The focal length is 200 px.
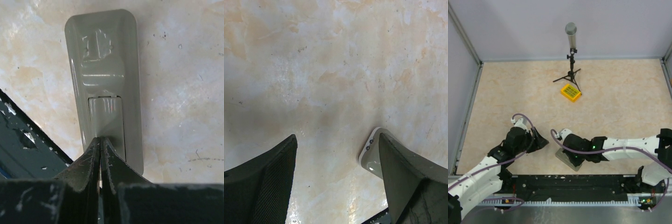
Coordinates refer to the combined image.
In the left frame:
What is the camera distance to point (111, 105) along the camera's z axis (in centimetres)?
14.0

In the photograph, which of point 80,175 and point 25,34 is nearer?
point 80,175

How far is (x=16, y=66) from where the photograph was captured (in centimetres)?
16.7

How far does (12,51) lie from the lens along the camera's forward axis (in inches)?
6.42

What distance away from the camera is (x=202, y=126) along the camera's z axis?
16.2cm

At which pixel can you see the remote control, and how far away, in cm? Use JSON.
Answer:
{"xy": [104, 79], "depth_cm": 13.6}

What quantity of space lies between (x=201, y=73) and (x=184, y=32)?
32mm

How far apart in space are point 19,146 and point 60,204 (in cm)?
17.9

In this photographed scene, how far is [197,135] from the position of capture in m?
0.165

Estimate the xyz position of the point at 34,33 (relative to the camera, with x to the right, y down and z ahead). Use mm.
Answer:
(-60, -61, 156)

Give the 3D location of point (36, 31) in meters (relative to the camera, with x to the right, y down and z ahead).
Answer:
(-0.059, -0.063, 0.155)

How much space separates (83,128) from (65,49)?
2.50 inches

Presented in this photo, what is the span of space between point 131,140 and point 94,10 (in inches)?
3.90

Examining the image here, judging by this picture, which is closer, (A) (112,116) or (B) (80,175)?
(B) (80,175)

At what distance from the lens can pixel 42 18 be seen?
15.1 cm

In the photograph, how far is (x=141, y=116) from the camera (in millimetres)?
163

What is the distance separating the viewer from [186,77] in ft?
0.496

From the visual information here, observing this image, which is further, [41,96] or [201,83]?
[41,96]
